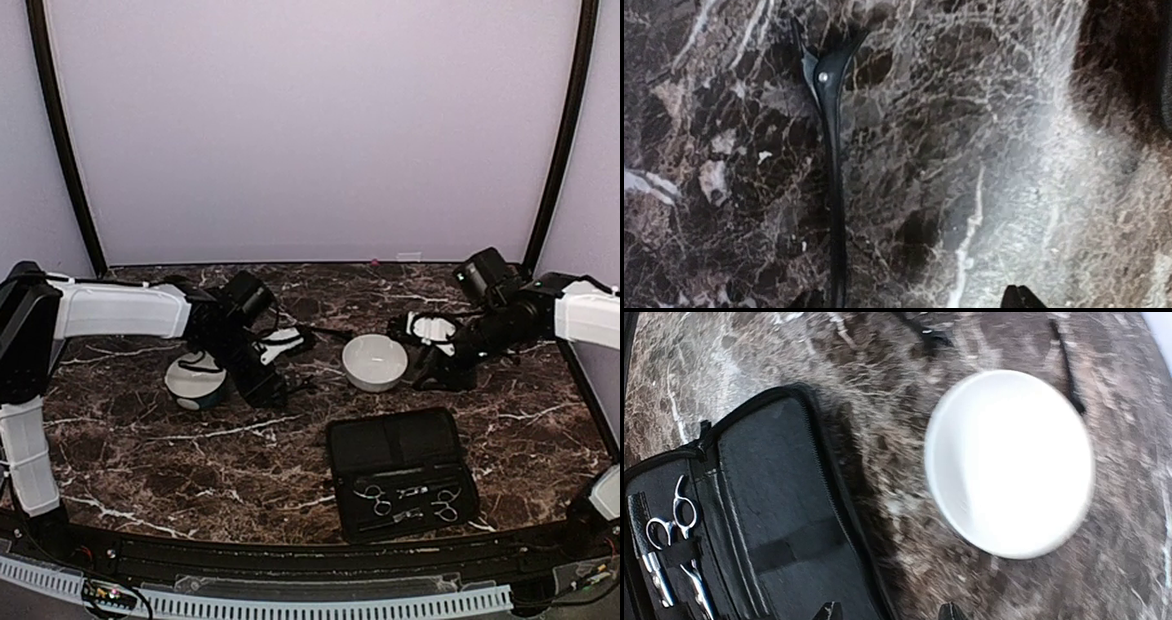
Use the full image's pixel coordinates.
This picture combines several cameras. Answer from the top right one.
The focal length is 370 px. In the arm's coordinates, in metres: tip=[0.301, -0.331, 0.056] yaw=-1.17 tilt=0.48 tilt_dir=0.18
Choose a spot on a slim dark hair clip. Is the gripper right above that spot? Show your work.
Slim dark hair clip: pixel (835, 174)
Where the gripper would land: (903, 263)
Gap right in the image ≈ -0.022 m
Gap up in the image ≈ 0.034 m
Image right, in the arm's axes = (cos(yaw), sin(yaw)) = (cos(-1.17), sin(-1.17)) = (0.390, -0.921)
Image up, in the arm's axes = (-sin(yaw), cos(yaw)) = (0.921, 0.390)
Move = gap right * image right + gap up * image up = -0.022 * (0.390, -0.921) + 0.034 * (0.921, 0.390) = (0.023, 0.034) m
Target = tip + move = (0.301, -0.331) + (0.023, 0.034) = (0.324, -0.297) m
Length of the move = sqrt(0.023^2 + 0.034^2) = 0.041 m
Lined up (within 0.02 m)? 0.041 >= 0.02, so no
